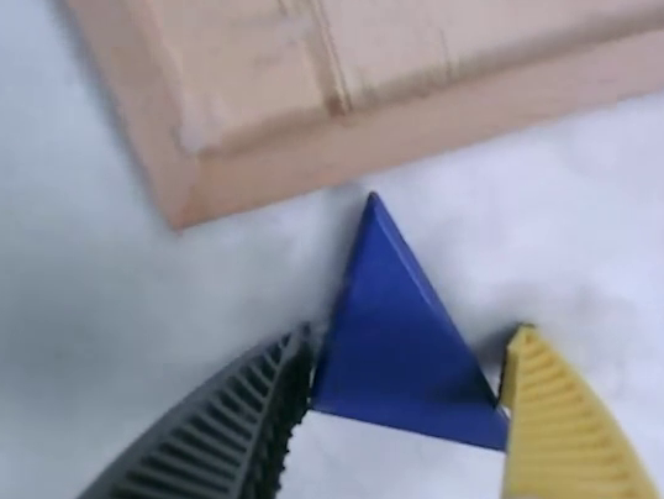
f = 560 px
1. How far is the point at <154, 263> to the navy triangle located at <398, 331>?
A) 2.0 in B) 9.2 in C) 0.9 in D) 4.3 in
A) 2.0 in
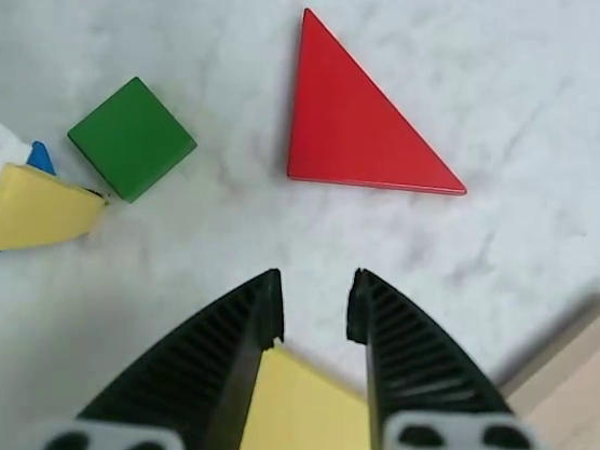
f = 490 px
2. How far is the point at <587, 90> to the square wooden tray located at <597, 357>?
A) 2.4 in B) 1.4 in C) 7.4 in D) 4.2 in
D) 4.2 in
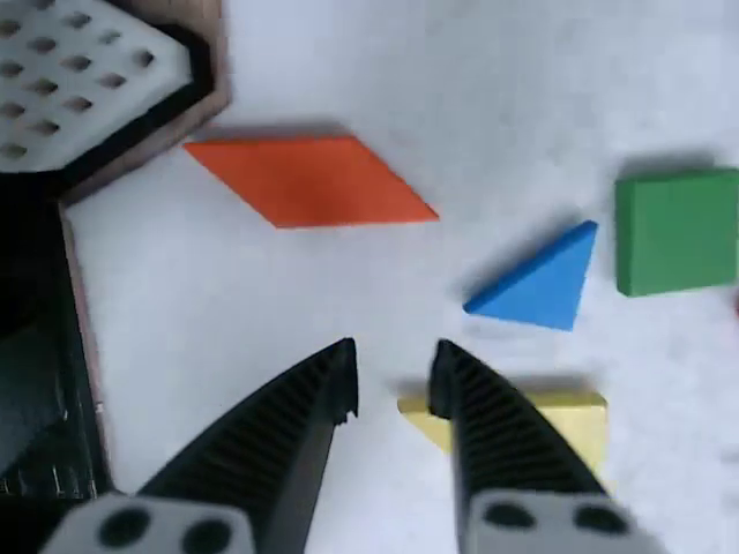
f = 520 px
3. How far is the small blue triangle located at <543, 283> to the point at <531, 112>?
A) 3.3 in B) 2.0 in C) 8.4 in D) 5.2 in
B) 2.0 in
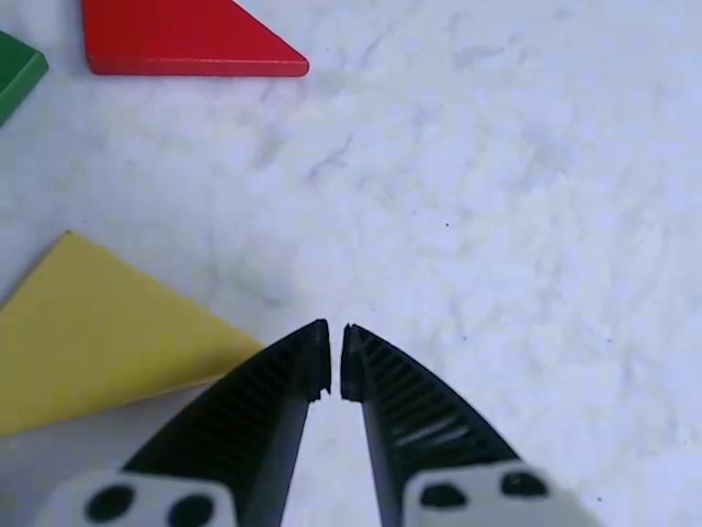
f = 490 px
4. How far is the red triangle located at <177, 33> to the point at <214, 131>?
A) 0.1 in B) 0.6 in C) 1.3 in D) 0.3 in
C) 1.3 in
